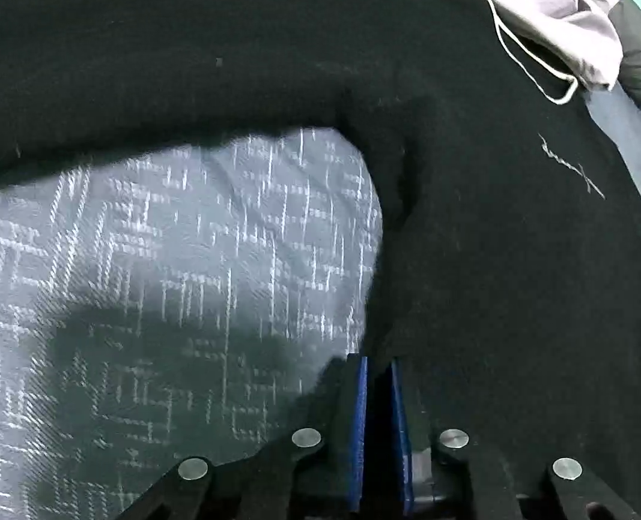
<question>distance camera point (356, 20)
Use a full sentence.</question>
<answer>From the lens, point (356, 20) is about 167 mm away.</answer>
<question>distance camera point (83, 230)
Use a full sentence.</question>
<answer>From the lens, point (83, 230) is about 98 mm away.</answer>
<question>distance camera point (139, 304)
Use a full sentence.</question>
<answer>From the lens, point (139, 304) is about 101 mm away.</answer>
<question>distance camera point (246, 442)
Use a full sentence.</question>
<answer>From the lens, point (246, 442) is about 105 mm away.</answer>
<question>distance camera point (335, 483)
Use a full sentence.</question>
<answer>From the lens, point (335, 483) is about 66 mm away.</answer>
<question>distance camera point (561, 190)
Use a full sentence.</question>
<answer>From the lens, point (561, 190) is about 231 mm away.</answer>
